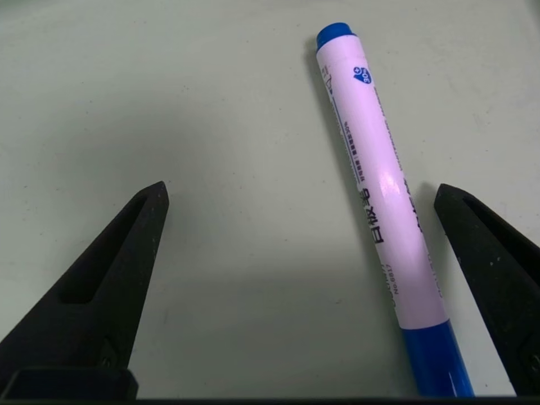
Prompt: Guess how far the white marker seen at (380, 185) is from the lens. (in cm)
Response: approx. 11.8 cm

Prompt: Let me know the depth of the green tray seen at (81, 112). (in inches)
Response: approx. 5.7 in

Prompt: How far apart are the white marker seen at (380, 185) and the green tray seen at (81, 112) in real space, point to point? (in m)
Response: approx. 0.118 m

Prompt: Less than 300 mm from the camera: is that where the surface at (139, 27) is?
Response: yes

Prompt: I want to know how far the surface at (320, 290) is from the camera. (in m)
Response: approx. 0.128 m

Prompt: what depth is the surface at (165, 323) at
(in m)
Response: approx. 0.129 m

